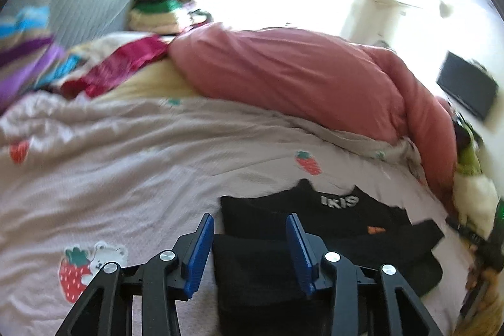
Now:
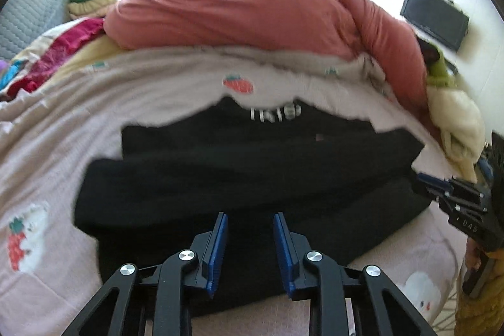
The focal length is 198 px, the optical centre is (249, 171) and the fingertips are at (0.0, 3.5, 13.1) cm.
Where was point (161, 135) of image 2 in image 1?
[260, 214]
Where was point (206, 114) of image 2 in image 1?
[288, 194]
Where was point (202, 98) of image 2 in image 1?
[281, 174]
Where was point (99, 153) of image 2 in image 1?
[191, 214]
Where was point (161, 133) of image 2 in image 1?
[258, 212]
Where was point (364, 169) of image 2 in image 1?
[398, 258]
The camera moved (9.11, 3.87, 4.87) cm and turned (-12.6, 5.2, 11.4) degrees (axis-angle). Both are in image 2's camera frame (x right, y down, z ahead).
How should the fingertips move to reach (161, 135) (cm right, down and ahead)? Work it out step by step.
In image 1: (260, 214)
Lens distortion: too large to triangulate
Depth ≈ 19.6 cm
Right of the camera ≈ -9.5 cm
Down from the camera ≈ -3.9 cm
Offset = (right, down, depth) − fingertips = (-9.5, -3.9, 19.6) − (0.0, 3.5, 13.1) = (-9.5, -7.4, 6.5) cm
Between the fingers? no
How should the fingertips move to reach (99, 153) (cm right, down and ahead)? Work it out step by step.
In image 1: (191, 214)
Lens distortion: too large to triangulate
Depth ≈ 18.6 cm
Right of the camera ≈ -18.0 cm
Down from the camera ≈ -2.1 cm
Offset = (right, down, depth) − fingertips = (-18.0, -2.1, 18.6) − (0.0, 3.5, 13.1) = (-18.0, -5.6, 5.5) cm
Between the fingers? no
